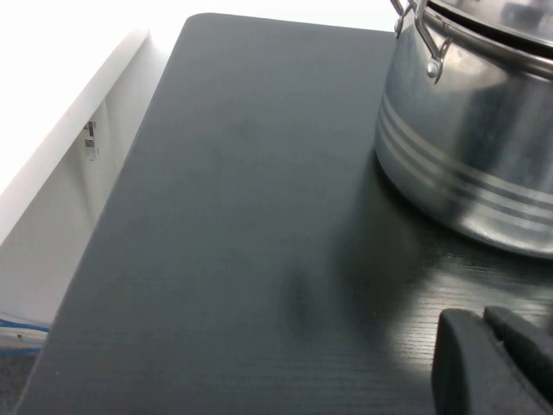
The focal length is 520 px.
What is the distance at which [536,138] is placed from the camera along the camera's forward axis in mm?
280

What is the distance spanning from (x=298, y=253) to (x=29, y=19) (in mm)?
503

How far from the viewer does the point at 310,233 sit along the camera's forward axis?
1.141 ft

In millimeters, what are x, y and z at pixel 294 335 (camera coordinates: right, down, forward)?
(11, 66, 285)

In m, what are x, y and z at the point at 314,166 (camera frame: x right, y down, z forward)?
(0.033, -0.038, 0.407)

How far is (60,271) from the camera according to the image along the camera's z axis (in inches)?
29.69

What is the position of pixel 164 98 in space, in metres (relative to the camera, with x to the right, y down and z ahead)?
(-0.097, -0.104, 0.466)

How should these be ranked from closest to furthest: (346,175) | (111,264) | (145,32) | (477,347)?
(477,347), (111,264), (346,175), (145,32)

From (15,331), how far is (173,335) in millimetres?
576

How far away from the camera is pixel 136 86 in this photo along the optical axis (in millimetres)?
700

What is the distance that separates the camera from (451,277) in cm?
33.0

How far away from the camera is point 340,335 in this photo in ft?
0.94

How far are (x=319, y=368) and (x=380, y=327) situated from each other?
1.84 inches

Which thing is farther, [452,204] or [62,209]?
[62,209]

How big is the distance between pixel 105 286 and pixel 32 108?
257mm

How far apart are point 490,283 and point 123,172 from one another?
10.24 inches

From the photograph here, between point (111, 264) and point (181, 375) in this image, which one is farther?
point (111, 264)

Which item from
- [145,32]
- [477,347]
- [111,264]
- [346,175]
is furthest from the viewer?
[145,32]

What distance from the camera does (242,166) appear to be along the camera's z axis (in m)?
0.40

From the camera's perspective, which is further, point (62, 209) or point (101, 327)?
point (62, 209)

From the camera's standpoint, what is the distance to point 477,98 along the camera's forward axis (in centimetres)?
28.9

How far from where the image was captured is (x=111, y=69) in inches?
22.73

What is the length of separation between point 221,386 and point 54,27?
0.53 meters
